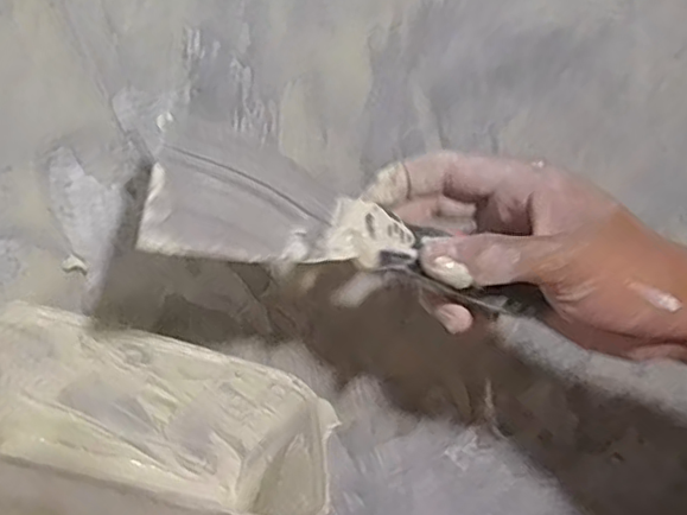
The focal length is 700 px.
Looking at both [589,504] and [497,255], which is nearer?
[497,255]

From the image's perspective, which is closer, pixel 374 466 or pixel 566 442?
pixel 374 466

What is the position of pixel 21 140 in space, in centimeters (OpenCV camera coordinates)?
(-15.3, -5.5, 32.3)

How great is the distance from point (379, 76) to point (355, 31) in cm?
2.8

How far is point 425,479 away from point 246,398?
22.4 cm

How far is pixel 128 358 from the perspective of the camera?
1.208 ft

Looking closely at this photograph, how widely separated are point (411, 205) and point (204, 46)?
0.409 feet

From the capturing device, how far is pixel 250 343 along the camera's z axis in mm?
427

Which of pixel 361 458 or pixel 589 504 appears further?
pixel 589 504

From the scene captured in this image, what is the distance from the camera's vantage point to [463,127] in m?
0.397

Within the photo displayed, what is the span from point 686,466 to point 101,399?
53.3 cm

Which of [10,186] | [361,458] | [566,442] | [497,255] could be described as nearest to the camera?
[497,255]

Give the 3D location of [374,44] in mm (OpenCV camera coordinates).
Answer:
(15, -108, 355)

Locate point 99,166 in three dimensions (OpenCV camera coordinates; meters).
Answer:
(-0.122, -0.045, 0.342)

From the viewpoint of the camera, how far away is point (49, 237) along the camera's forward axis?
0.351 m

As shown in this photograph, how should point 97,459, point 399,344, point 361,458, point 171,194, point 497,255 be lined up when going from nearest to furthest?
point 171,194 → point 497,255 → point 97,459 → point 399,344 → point 361,458

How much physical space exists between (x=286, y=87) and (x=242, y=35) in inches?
1.37

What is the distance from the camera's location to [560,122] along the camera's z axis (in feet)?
1.377

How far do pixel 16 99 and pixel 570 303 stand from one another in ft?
0.859

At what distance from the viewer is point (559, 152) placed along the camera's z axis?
1.402ft

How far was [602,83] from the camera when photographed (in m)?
0.416

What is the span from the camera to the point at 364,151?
1.262 ft

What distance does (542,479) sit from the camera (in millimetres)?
600
